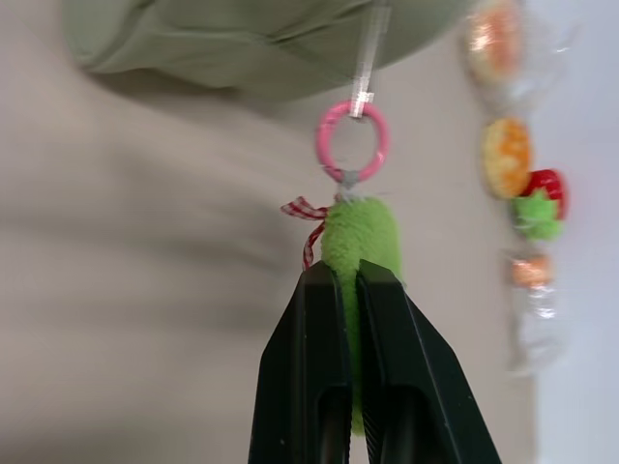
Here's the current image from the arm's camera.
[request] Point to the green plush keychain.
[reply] [360, 251]
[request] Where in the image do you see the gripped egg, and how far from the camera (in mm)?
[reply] I'd need a view that shows the gripped egg, and this one doesn't.
